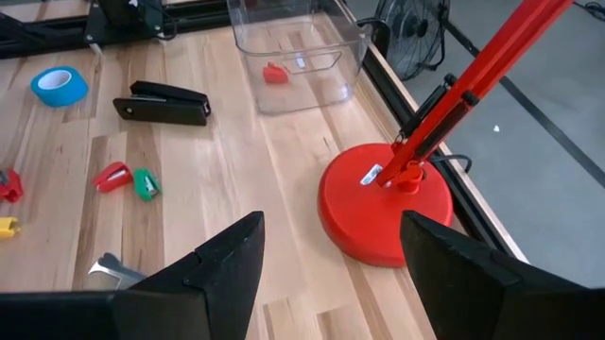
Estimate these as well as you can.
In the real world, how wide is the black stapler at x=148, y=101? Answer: 2.2 inches, roughly.
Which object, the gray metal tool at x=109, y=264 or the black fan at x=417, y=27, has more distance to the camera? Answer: Probably the black fan.
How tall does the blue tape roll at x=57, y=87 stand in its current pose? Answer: I'd say 1.1 inches.
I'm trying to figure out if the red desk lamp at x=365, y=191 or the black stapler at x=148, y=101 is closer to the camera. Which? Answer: The red desk lamp is closer to the camera.
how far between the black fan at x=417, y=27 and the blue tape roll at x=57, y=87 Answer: My estimate is 65.8 inches.
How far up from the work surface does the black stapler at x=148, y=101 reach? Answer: I'd say 1.1 inches.
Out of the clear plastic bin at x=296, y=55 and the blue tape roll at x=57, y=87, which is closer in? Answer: The clear plastic bin, I think.
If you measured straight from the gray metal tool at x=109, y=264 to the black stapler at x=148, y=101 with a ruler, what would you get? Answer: Just about 8.8 inches.
